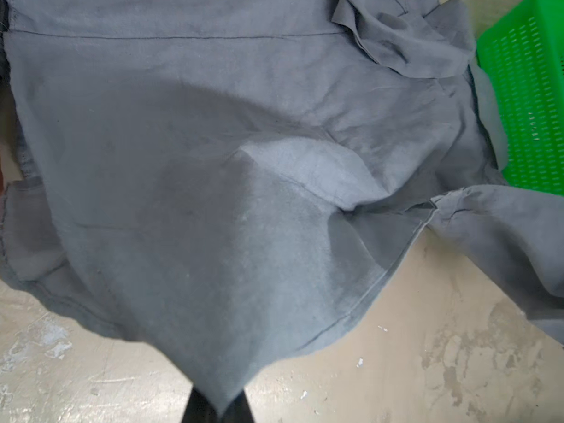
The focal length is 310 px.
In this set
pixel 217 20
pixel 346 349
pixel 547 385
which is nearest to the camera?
pixel 217 20

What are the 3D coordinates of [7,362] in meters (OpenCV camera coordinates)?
(-0.213, 0.111, 0.202)

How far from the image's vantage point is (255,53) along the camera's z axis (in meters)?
0.34

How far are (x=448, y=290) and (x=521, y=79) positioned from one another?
0.30 metres

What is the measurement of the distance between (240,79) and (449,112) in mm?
301

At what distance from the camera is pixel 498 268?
0.36m

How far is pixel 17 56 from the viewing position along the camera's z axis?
0.677 feet

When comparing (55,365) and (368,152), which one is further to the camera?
(368,152)

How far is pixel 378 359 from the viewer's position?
1.300ft

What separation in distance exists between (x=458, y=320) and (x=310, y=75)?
1.185 ft

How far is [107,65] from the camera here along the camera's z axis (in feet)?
0.81

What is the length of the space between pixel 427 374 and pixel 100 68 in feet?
1.61

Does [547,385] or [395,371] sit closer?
[395,371]

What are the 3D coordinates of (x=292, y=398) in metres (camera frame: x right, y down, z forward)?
(0.008, 0.181, 0.331)

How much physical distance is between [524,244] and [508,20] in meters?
0.36

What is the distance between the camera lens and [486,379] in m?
0.49

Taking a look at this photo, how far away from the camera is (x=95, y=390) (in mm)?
233

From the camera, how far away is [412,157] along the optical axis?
40.6cm

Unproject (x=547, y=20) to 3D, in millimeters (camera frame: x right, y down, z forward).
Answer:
(336, -232, 487)

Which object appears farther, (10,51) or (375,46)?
(375,46)

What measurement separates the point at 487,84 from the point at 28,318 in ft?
2.06

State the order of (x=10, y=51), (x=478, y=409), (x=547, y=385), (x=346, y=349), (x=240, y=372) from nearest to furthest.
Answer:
(x=240, y=372)
(x=10, y=51)
(x=346, y=349)
(x=478, y=409)
(x=547, y=385)

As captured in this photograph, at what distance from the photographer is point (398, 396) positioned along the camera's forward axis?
15.93 inches
